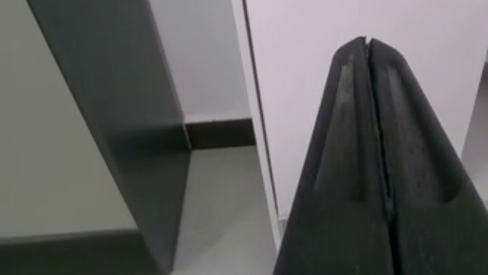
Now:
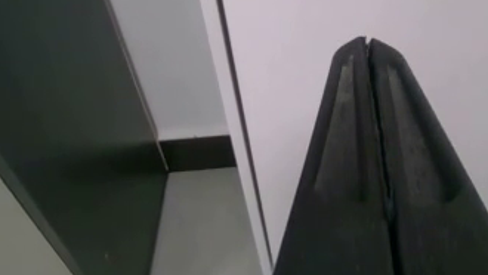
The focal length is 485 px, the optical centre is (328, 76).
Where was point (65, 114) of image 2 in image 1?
[127, 97]
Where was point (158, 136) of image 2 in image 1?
[184, 119]
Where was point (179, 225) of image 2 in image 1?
[202, 191]
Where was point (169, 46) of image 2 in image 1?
[196, 47]
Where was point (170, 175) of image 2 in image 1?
[193, 152]
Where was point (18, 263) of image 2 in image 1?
[94, 204]
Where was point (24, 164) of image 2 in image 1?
[106, 129]
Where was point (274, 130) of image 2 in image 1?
[280, 105]
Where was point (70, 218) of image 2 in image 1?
[130, 172]
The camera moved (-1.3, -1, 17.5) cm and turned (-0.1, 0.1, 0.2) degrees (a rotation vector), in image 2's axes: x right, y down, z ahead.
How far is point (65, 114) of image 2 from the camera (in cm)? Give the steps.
In image 1: (127, 97)
Lens distortion: small
With the camera's turn undone = (127, 97) rotated by (0.1, -0.1, -0.2) degrees = (126, 97)
Disparity in x = 126 − 65 = 61 px
Pixels from centre = 126 − 328 = -202 px
Depth = (focal length × move right − pixels from centre × move ahead) ÷ disparity = (485 × (-1.3) − (-202) × 17.5) ÷ 61 = (-630.5 − (-3535)) ÷ 61 = 2904.5 ÷ 61 = 47.6 cm
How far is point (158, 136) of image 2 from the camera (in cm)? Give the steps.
In image 1: (184, 119)
Lens distortion: small
With the camera's turn undone = (184, 119) rotated by (0.1, -0.1, -0.2) degrees = (183, 119)
Disparity in x = 183 − 158 = 25 px
Pixels from centre = 183 − 328 = -145 px
Depth = (focal length × move right − pixels from centre × move ahead) ÷ disparity = (485 × (-1.3) − (-145) × 17.5) ÷ 25 = (-630.5 − (-2537.5)) ÷ 25 = 1907 ÷ 25 = 76.3 cm
